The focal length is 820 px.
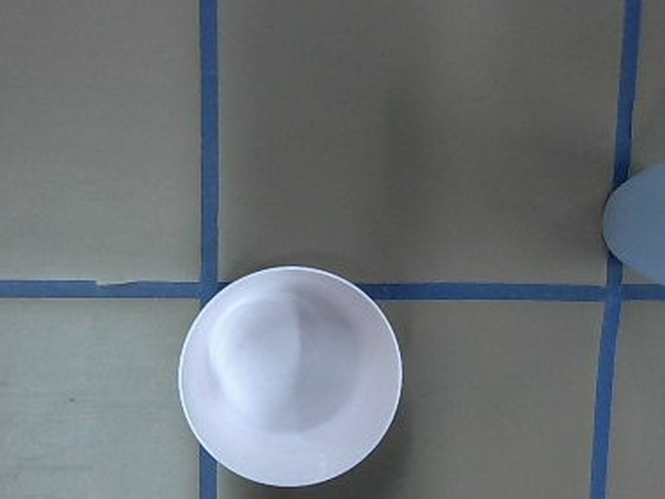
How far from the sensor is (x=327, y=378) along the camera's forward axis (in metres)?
0.47

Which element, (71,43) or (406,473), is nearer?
(71,43)

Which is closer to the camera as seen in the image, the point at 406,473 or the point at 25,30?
the point at 25,30

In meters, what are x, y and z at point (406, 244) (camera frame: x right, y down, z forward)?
(0.043, -0.003, 0.479)

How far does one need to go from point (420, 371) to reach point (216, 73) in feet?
0.68

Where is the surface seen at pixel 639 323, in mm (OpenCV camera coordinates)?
(184, 45, 499)

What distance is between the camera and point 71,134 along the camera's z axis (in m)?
0.45

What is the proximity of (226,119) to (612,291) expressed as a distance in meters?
0.25

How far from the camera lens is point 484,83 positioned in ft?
1.57

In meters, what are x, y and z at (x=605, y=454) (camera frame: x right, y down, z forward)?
(0.167, 0.125, 0.501)

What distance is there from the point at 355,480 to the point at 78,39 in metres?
0.30

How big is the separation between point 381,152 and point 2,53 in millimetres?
215

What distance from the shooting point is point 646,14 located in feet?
1.60

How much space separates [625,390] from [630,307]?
51mm

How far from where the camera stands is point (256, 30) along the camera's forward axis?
0.46 metres

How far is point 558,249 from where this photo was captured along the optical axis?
1.608ft

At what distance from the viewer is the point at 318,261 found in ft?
1.55

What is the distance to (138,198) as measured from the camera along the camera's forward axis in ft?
1.51

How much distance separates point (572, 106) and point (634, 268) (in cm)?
10.0

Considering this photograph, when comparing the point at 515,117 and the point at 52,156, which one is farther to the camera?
the point at 515,117

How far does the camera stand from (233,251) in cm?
46.8
